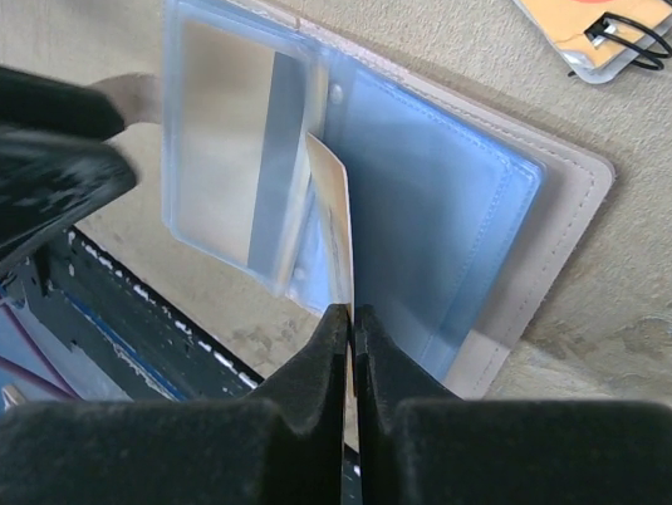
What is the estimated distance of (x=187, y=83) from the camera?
186 millimetres

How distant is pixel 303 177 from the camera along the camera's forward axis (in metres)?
0.17

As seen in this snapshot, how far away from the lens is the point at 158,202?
0.813 feet

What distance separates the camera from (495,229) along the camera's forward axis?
0.13 m

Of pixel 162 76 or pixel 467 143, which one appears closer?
pixel 467 143

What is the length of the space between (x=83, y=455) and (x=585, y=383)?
0.14 meters

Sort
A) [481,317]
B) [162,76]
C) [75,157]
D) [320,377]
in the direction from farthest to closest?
[162,76] > [481,317] > [75,157] > [320,377]

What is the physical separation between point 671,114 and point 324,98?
0.09 meters

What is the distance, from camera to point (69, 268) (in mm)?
345

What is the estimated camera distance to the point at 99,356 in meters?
0.37

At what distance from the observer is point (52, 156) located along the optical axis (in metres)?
0.12

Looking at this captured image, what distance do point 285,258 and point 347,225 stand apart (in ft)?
0.20

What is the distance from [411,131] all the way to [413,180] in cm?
1.4

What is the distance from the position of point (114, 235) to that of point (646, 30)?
27.8 centimetres

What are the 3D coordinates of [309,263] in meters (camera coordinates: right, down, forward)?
(-0.010, 0.004, 0.188)

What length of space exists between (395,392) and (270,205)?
11.9cm

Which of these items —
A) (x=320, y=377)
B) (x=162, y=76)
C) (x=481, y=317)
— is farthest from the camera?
(x=162, y=76)

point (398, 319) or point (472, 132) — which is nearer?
point (472, 132)

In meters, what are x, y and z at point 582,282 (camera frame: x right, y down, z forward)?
(0.065, 0.008, 0.128)

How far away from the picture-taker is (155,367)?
0.32m

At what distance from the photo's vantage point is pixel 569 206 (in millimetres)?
122

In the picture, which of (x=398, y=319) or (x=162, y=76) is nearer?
(x=398, y=319)

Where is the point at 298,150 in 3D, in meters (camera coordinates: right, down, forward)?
(-0.013, -0.035, 0.169)
